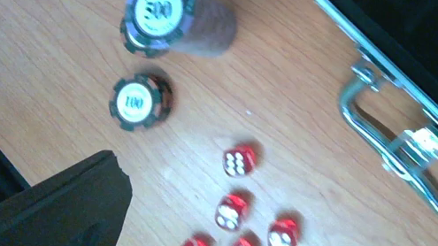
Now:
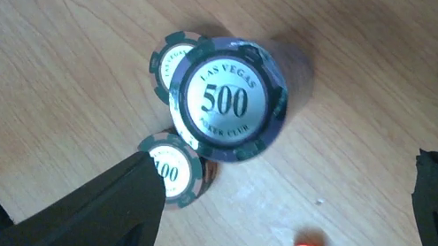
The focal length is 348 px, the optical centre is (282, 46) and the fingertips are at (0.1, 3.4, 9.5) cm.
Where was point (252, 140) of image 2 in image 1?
[175, 31]
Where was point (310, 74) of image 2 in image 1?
[231, 19]
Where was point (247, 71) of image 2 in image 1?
out of view
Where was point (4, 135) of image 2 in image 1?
[12, 103]
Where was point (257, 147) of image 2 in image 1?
[178, 34]
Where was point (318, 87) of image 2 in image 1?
[240, 30]
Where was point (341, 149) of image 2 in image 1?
[259, 72]
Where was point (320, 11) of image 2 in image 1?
out of view
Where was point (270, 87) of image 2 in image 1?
out of view
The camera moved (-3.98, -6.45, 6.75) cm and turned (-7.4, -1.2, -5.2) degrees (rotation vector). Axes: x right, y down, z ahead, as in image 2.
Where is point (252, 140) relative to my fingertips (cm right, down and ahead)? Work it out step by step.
Match in image 1: (175, 31)
Lens distortion: small
Corrected for the turn = (175, 31) rotated by (7.4, 1.2, 5.2) degrees = (185, -24)
Shift in y = -24 - 140 = -164 px
Pixels from centre = -24 - 46 = -70 px
Depth = (focal length * move down - pixels from centre * move ahead) / shift = (348 * (-6.45) - (-70) * 6.75) / (-164) = (-2244.6 - (-472.5)) / (-164) = -1772.1 / (-164) = 10.8 cm
Right of the camera = (x - centre x) * depth / focal length = (252 - 282) * 10.8 / 348 = -0.9 cm
Down from the camera = (y - centre y) * depth / focal length = (140 - 46) * 10.8 / 348 = 2.9 cm
From the fingertips = (right, down, depth) - fingertips = (-0.9, 2.9, 10.8) - (0.1, 3.4, 9.5) = (-1.0, -0.5, 1.3) cm
Would the fingertips close on that exact spot? maybe
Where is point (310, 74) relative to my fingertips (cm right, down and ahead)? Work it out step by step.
Match in image 1: (231, 19)
Lens distortion: small
Corrected for the turn = (231, 19) rotated by (7.4, 1.2, 5.2) degrees = (242, -31)
Shift in y = -31 - 74 = -105 px
Pixels from centre = -31 - 46 = -77 px
Depth = (focal length * move down - pixels from centre * move ahead) / shift = (348 * (-6.45) - (-77) * 6.75) / (-105) = (-2244.6 - (-519.75)) / (-105) = -1724.85 / (-105) = 16.4 cm
Right of the camera = (x - centre x) * depth / focal length = (310 - 282) * 16.4 / 348 = 1.3 cm
Down from the camera = (y - centre y) * depth / focal length = (74 - 46) * 16.4 / 348 = 1.3 cm
From the fingertips = (right, down, depth) - fingertips = (1.3, 1.3, 16.4) - (0.1, 3.4, 9.5) = (1.2, -2.1, 6.9) cm
Would the fingertips close on that exact spot? no
